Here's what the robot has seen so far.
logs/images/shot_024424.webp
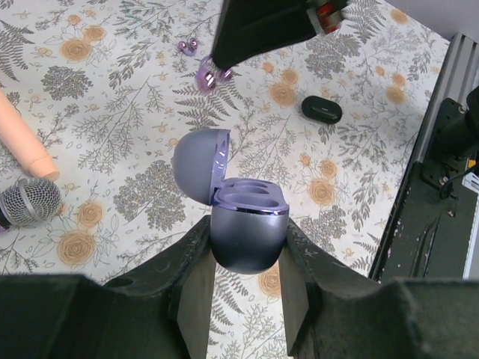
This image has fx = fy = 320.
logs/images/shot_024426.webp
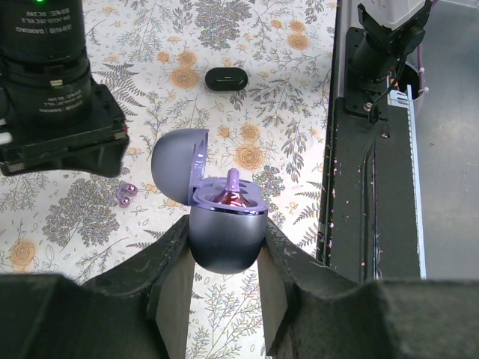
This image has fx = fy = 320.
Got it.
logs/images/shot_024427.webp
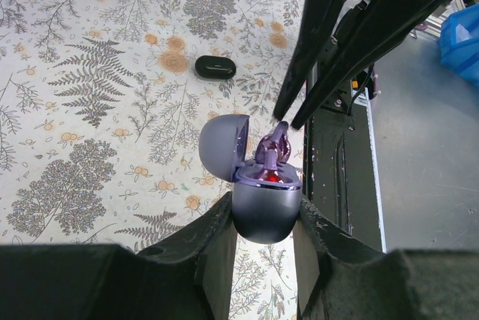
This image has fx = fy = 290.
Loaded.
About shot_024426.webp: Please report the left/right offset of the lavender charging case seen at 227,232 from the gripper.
1 millimetre to the right
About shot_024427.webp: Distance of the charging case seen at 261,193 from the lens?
around 103 millimetres
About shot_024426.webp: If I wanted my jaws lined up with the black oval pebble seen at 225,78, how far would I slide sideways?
6 millimetres to the left
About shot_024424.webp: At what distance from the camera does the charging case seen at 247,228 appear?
around 103 millimetres
